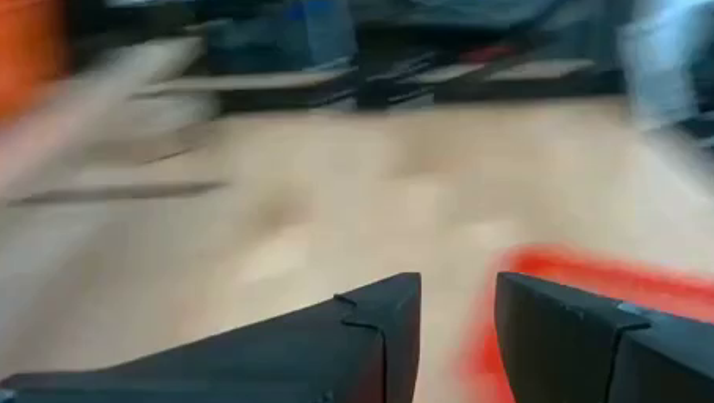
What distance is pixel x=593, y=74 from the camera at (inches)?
31.4 inches
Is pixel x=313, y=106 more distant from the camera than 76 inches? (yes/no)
no
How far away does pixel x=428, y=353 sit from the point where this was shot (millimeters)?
365 millimeters
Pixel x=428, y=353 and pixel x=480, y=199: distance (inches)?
9.7 inches
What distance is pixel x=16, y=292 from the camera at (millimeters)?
465 millimeters
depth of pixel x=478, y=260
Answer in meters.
0.463 meters
